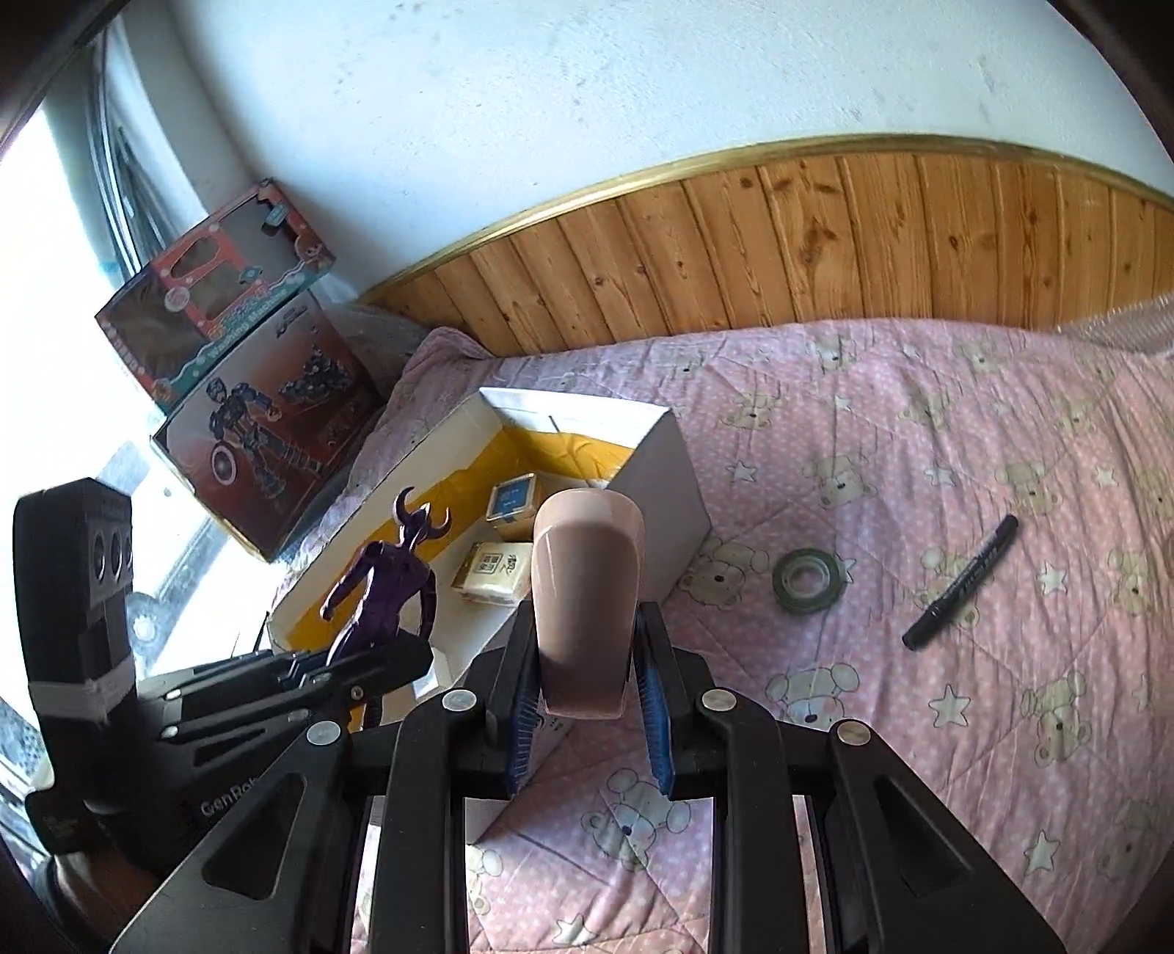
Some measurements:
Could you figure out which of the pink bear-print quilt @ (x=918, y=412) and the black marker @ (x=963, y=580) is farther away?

The pink bear-print quilt lies farther out.

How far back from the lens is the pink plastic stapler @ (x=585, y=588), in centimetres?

Its depth is about 9.4 cm.

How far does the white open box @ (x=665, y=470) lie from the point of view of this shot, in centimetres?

Looks like 28.3 cm.

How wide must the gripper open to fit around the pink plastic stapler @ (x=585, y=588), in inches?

About 0.9 in across.

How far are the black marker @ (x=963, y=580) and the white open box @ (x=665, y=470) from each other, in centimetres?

My estimate is 21.7 cm.

